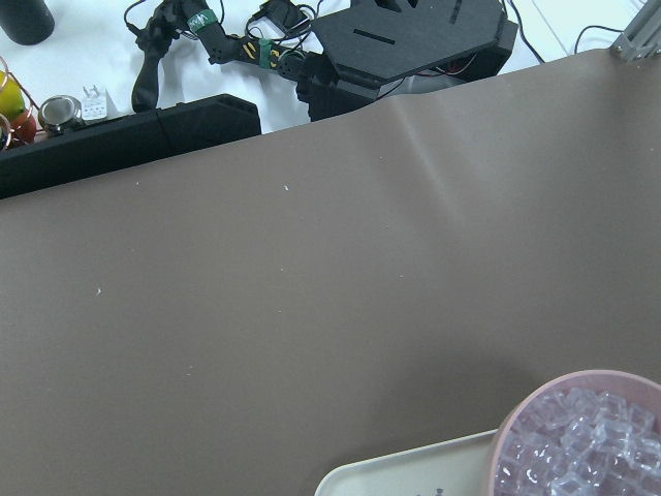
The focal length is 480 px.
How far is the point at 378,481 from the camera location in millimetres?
428

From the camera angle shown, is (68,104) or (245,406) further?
(68,104)

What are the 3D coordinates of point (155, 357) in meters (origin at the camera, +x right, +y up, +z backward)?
(-0.167, -0.101, -0.458)

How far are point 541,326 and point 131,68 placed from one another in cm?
65.1

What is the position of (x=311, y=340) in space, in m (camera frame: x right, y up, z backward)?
(-0.019, -0.088, -0.473)

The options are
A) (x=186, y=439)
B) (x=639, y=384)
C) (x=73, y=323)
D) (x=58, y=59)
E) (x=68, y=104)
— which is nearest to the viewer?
(x=639, y=384)

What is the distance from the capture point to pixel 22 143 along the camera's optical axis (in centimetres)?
57.5

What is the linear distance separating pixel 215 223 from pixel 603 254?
0.42 metres

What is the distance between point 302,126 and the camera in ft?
1.84

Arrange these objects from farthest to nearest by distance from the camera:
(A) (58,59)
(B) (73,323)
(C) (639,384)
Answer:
(A) (58,59)
(B) (73,323)
(C) (639,384)

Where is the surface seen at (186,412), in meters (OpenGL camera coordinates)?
(-0.133, -0.149, -0.441)

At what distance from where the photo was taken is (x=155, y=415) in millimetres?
439

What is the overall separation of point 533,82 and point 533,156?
111 mm

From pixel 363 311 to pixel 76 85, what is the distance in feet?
1.77

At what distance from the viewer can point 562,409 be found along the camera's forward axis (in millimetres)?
398

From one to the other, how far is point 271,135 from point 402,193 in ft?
0.54

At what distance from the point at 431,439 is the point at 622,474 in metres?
0.15

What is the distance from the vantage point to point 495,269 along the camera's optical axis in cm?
51.3

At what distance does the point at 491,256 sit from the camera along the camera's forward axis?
51.8 cm

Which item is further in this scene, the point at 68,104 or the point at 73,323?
the point at 68,104

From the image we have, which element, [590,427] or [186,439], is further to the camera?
[186,439]

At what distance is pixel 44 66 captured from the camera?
69.9 cm

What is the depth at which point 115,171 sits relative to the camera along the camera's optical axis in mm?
549
